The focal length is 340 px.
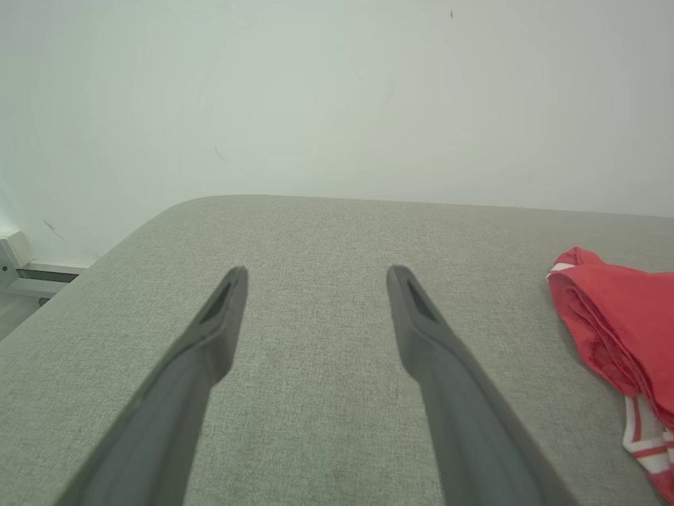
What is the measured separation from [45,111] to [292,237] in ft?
2.120

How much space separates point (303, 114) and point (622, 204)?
60.4 cm

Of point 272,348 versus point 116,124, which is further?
point 116,124

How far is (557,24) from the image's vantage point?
20.86 inches

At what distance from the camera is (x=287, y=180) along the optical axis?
2.207 ft

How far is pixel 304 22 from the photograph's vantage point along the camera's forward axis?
21.58 inches

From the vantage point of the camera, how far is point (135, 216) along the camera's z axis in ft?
2.403

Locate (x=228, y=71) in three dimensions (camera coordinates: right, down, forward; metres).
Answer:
(-0.187, -0.314, 0.588)

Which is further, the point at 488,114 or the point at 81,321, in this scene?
the point at 488,114

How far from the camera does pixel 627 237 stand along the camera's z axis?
0.410 m

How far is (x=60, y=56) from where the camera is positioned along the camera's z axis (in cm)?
59.0

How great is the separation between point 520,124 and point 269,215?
0.457 meters

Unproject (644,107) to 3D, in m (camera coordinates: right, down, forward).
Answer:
(0.498, -0.235, 0.574)

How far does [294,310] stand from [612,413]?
0.731 ft

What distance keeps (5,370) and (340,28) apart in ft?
1.977

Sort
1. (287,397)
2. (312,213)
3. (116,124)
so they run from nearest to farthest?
(287,397)
(312,213)
(116,124)

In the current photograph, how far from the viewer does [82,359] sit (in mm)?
240

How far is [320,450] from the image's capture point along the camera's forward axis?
193mm

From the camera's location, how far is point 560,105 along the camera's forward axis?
58.3 centimetres

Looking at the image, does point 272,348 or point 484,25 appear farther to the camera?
point 484,25

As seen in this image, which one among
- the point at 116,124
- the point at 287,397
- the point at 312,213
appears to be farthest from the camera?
the point at 116,124

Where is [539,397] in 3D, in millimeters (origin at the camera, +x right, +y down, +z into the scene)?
(130, 93, 220)

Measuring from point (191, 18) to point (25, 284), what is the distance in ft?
2.360
